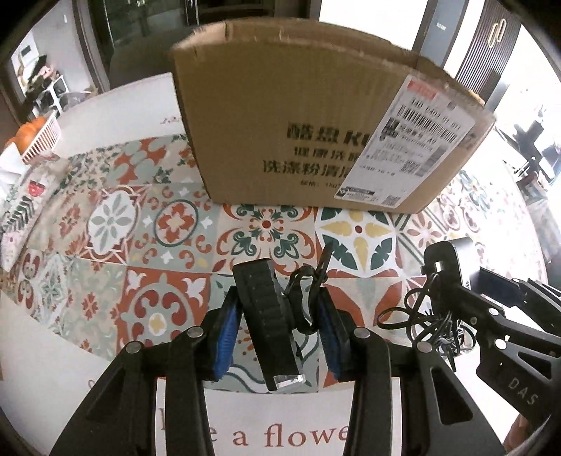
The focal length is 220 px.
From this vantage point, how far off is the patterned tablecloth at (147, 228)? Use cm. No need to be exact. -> 19 cm
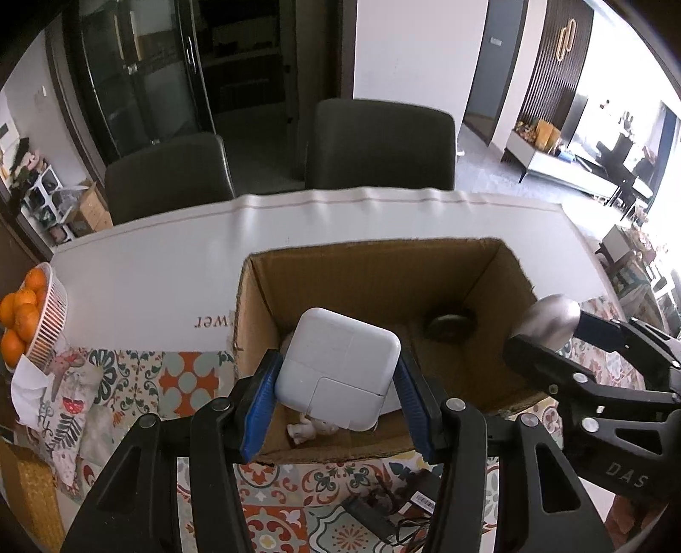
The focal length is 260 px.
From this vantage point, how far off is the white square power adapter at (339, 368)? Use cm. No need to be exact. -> 10 cm
